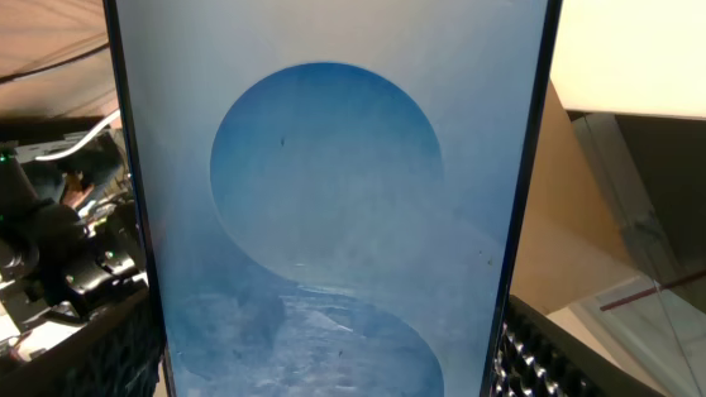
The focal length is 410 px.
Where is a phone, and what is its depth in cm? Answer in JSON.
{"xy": [332, 63], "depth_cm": 7.1}
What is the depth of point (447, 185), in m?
0.08
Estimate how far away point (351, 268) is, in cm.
8.2
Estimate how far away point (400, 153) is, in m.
0.07
